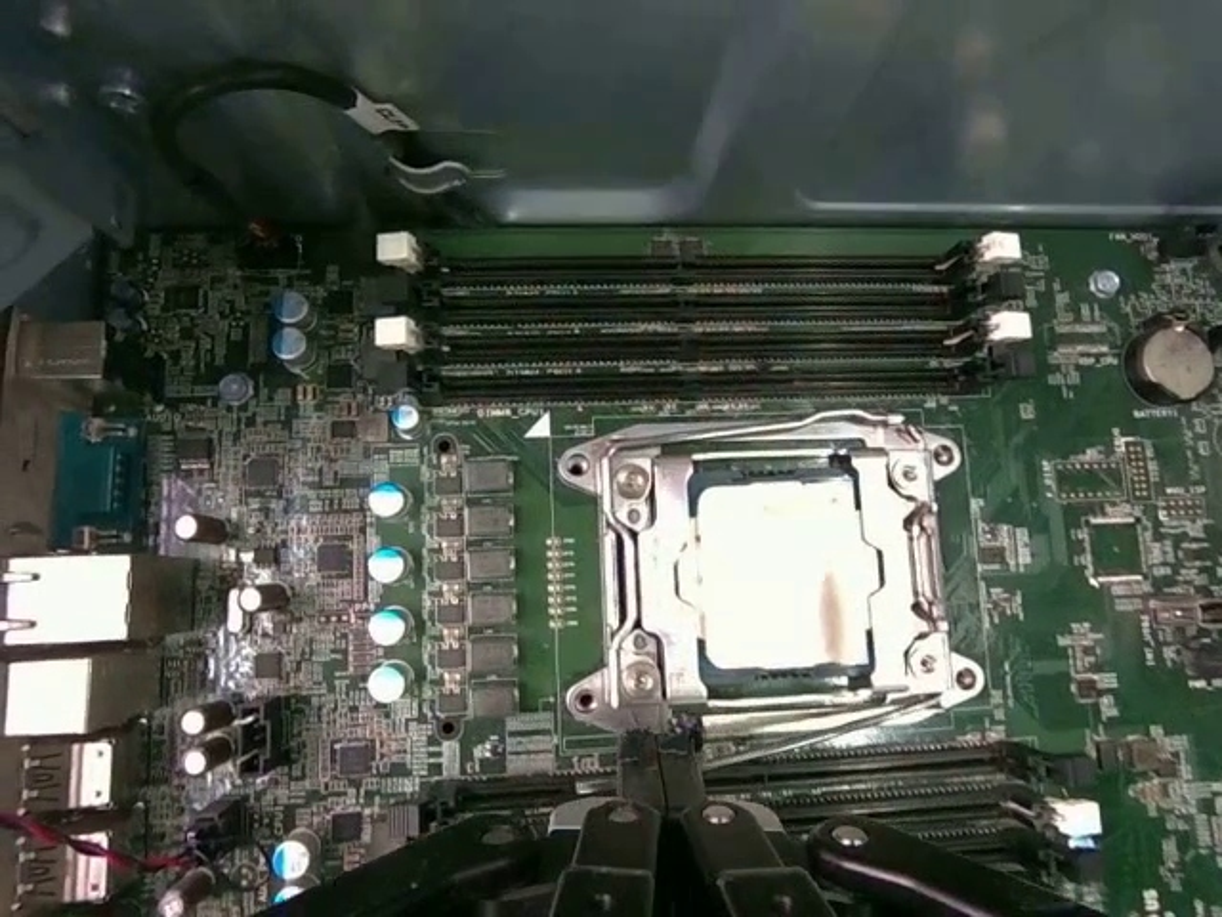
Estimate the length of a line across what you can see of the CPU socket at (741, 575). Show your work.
Actual size ≈ 8.4 cm
Edge pixels: (602, 585), (939, 562)
Apparent size = sqrt((939 - 602)^2 + (585 - 562)^2) = 338 px
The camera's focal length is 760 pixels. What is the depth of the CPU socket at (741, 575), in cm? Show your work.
Distance from the camera = focal length * actual size / apparent size = 760 * 8.4 / 338 = 18.9 cm
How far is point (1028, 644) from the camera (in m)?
0.192
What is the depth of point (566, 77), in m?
0.146
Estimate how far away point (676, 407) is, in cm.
19.2
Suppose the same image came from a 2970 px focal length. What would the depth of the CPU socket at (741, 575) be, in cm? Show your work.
Distance from the camera = focal length * actual size / apparent size = 2970 * 8.4 / 338 = 73.8 cm
